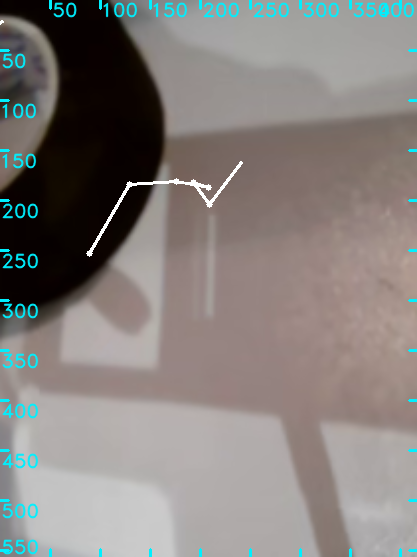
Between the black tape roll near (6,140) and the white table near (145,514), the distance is 9.2 cm.
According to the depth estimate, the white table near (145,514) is 7.9 cm from the camera.
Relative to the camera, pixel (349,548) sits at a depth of 6.8 cm.
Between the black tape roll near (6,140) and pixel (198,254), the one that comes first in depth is pixel (198,254).
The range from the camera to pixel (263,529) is 7.2 cm.
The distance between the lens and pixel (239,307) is 8.8 cm.
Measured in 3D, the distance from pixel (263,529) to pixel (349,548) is 1.2 cm.
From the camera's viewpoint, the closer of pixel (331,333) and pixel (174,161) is pixel (331,333).
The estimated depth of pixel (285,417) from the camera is 7.8 cm.
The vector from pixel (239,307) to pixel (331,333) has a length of 1.5 cm.
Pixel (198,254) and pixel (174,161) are 2.2 cm apart.
